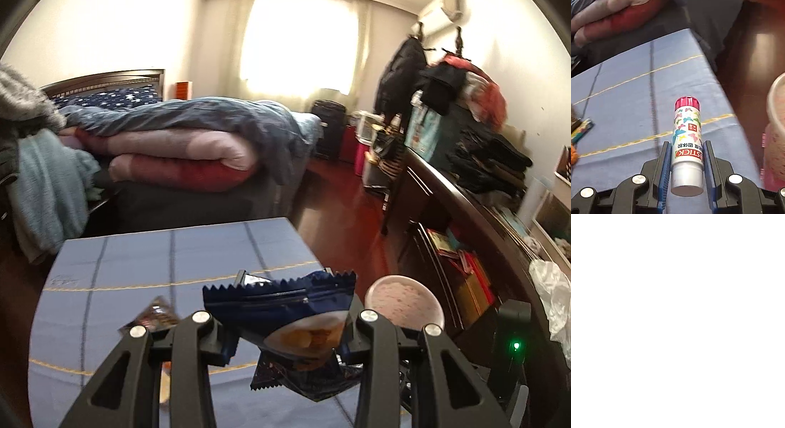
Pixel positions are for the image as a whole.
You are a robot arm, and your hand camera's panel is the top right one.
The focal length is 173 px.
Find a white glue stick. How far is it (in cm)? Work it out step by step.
Location: (687, 140)
Edge pixels: (672, 146), (702, 146)
Size in the image = 702 − 672 = 30 px
Real size ≈ 2.0 cm
Distance = focal length × real size ÷ size in the image = 173 × 2.0 ÷ 30 = 11.5 cm
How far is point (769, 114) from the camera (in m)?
0.294
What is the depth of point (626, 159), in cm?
21.8
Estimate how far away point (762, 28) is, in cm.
127.7
